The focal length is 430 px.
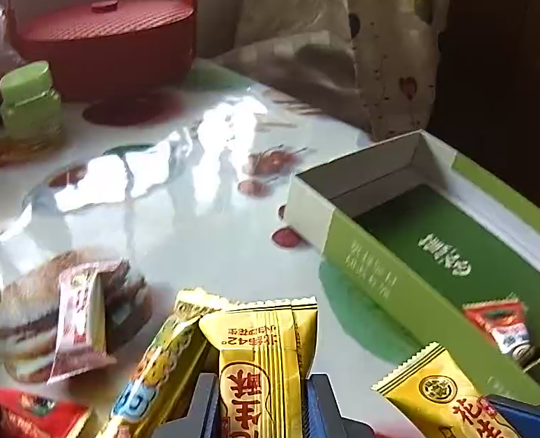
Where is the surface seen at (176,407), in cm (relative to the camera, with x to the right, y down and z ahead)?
(-3.9, 7.8, 16.3)

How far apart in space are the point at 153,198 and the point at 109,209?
1.27 inches

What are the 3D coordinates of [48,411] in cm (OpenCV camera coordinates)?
(-9.7, 8.1, 15.4)

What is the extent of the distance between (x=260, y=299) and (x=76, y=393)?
0.365 ft

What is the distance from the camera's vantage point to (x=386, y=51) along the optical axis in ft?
2.236

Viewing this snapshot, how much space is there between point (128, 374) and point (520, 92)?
0.962 meters

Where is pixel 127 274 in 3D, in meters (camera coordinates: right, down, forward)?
(-0.083, 0.031, 0.238)

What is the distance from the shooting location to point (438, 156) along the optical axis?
33.7 cm

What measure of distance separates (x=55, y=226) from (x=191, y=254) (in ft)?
0.327

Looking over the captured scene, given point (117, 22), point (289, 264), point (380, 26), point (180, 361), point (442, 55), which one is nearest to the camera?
point (180, 361)

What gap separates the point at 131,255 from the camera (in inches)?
9.87

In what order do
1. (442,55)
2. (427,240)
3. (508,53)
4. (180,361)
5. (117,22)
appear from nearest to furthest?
(180,361)
(427,240)
(117,22)
(508,53)
(442,55)

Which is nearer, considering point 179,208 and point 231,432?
point 231,432

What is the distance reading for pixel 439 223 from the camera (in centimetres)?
30.3

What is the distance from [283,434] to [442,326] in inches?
5.24

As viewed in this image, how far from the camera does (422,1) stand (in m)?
0.637

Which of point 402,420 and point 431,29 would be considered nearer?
point 402,420

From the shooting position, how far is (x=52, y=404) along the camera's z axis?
16.0 centimetres

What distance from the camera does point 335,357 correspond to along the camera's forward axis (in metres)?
0.210

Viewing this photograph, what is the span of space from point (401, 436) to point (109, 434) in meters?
0.133

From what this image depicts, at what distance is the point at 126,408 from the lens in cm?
15.3

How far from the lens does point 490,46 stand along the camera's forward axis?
811 millimetres

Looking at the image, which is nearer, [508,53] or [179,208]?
[179,208]
